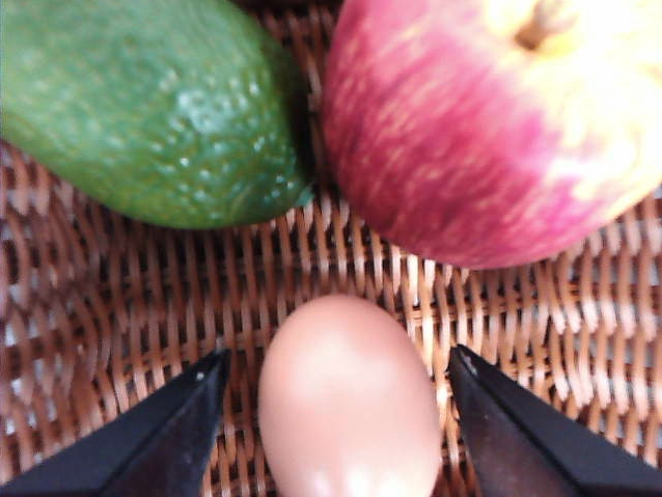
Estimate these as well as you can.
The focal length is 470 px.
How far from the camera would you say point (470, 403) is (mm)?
I'd estimate 108 mm.

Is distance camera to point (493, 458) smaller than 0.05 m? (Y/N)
N.

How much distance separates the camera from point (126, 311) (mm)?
Its depth is about 134 mm.

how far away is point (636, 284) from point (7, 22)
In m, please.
Roughly 0.15 m in a straight line.

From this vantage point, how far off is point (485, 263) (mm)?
Close to 91 mm.

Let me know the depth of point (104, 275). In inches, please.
The camera is 5 in from point (104, 275).

